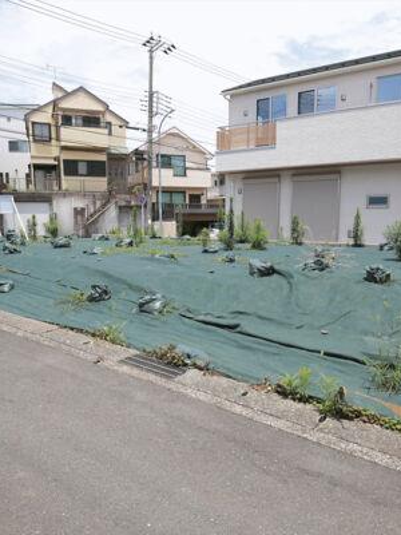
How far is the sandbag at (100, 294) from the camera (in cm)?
582.8
